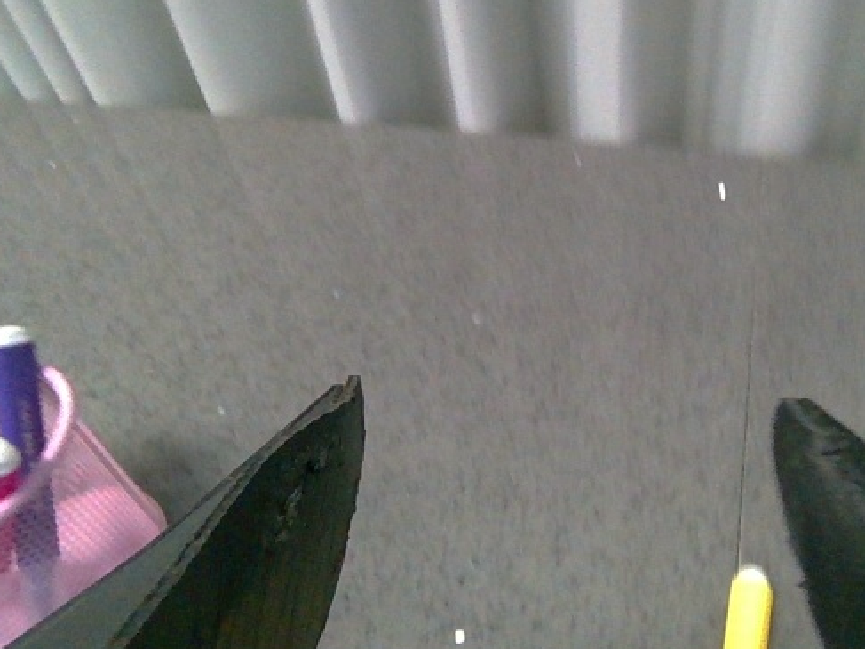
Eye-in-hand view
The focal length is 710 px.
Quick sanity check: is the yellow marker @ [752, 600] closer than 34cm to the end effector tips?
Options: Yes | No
Yes
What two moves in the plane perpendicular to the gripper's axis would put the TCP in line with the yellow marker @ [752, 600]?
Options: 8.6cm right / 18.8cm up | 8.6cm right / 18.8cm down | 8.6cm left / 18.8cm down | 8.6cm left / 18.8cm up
8.6cm right / 18.8cm down
